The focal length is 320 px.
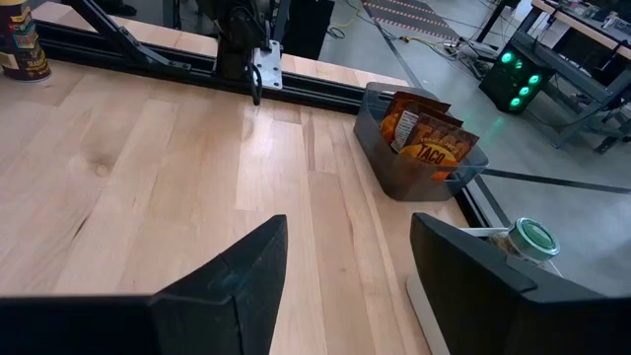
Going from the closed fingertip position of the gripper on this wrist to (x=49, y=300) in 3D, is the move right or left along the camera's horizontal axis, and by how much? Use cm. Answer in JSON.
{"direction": "left", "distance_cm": 4.0}

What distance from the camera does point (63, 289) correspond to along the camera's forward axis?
0.873 feet

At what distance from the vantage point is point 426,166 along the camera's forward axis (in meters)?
0.413

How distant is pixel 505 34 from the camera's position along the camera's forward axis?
3761mm

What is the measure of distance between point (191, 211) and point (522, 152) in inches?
112.92

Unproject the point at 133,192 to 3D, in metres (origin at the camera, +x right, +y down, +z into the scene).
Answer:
(-0.201, 0.019, 0.351)

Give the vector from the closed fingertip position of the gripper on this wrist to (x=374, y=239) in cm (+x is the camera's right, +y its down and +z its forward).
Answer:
(6.4, 6.1, 28.8)

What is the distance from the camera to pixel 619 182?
2623mm

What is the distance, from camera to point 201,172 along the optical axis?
0.401 metres

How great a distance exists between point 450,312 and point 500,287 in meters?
0.024

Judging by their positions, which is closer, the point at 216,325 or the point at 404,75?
the point at 216,325

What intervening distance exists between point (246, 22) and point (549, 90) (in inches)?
144.00

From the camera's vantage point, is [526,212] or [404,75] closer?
[526,212]

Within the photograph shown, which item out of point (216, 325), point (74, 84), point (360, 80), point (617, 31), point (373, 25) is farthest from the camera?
point (373, 25)

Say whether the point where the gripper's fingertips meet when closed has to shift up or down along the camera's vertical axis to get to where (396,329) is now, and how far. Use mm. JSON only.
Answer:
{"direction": "down", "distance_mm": 138}

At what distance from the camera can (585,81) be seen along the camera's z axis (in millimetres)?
2587

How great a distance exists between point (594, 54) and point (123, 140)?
11.749 ft

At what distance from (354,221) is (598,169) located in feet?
10.878

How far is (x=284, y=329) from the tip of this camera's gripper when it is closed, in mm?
224

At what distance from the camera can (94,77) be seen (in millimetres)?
475

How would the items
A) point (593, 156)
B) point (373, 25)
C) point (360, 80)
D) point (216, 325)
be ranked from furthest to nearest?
point (373, 25)
point (593, 156)
point (360, 80)
point (216, 325)

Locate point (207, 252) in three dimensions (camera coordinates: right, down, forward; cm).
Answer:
(-11.0, 7.9, 32.5)

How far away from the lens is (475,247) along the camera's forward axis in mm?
77

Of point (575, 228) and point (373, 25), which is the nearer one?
point (575, 228)

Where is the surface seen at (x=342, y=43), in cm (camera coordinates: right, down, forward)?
(28.1, -131.3, 316.3)

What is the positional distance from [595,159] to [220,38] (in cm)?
353.9

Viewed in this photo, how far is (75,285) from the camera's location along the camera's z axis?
0.887 feet
